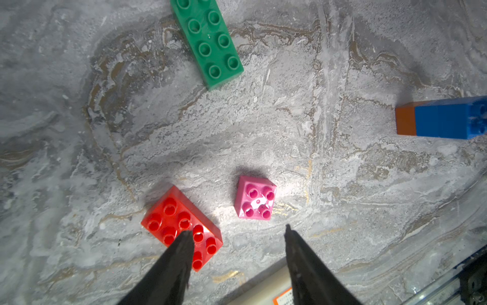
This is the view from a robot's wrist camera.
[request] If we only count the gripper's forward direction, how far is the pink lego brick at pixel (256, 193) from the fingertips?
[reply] 5.3 centimeters
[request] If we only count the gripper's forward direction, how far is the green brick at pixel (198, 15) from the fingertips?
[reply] 9.4 centimeters
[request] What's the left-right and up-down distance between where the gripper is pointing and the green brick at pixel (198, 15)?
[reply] left 3.1 centimeters and up 11.1 centimeters
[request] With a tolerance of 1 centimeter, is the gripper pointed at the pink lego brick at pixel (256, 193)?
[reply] no
